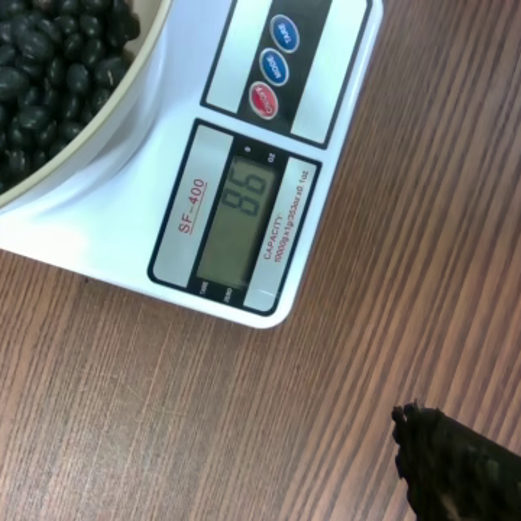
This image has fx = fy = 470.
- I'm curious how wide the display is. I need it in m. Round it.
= 0.02
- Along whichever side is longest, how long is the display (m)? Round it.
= 0.05
